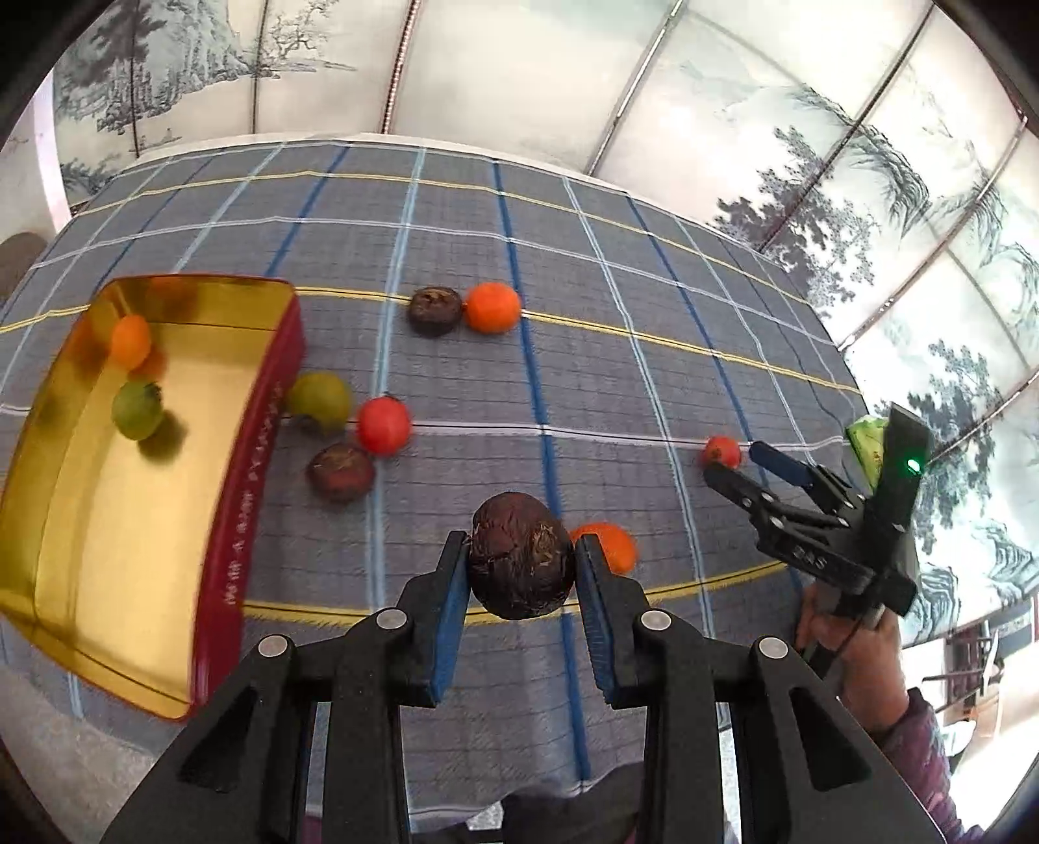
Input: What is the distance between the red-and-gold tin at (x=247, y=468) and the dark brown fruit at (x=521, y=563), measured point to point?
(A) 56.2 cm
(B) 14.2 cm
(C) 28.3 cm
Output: (B)
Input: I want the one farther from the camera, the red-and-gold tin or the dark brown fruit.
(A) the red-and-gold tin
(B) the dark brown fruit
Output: (A)
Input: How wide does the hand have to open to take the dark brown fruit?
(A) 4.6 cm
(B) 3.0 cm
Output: (B)
